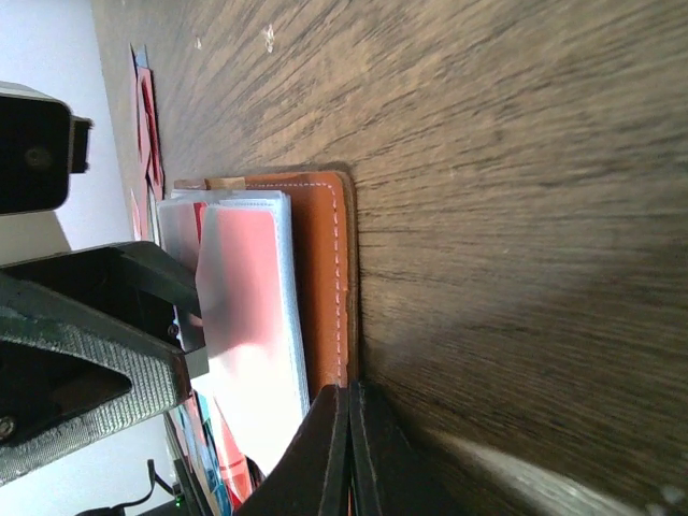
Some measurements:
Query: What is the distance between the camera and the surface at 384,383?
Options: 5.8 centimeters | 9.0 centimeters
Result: 9.0 centimeters
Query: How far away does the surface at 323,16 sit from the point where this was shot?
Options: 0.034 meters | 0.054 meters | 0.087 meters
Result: 0.087 meters
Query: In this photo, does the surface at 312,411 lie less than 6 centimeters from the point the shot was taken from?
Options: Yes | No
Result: No
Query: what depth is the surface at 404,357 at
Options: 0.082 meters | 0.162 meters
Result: 0.082 meters
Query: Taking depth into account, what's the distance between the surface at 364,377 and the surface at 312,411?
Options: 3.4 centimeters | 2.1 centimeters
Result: 2.1 centimeters
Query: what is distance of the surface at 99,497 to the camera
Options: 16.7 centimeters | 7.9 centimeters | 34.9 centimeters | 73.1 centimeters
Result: 73.1 centimeters
